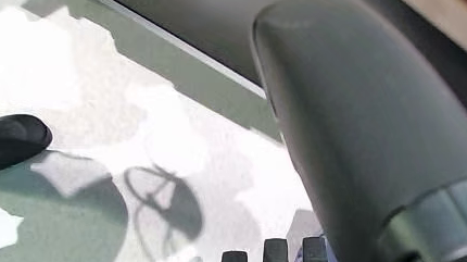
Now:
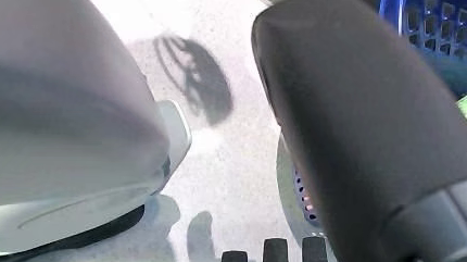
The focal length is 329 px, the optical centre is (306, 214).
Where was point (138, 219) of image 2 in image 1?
out of view
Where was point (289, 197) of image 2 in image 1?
out of view
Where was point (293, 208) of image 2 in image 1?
out of view
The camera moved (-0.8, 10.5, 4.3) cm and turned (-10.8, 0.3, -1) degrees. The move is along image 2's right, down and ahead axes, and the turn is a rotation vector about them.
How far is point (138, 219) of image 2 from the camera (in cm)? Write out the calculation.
Match in image 1: out of view, so can't triangulate
Depth ≈ 43.8 cm
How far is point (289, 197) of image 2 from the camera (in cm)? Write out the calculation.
Match in image 1: out of view, so can't triangulate
Depth ≈ 52.1 cm
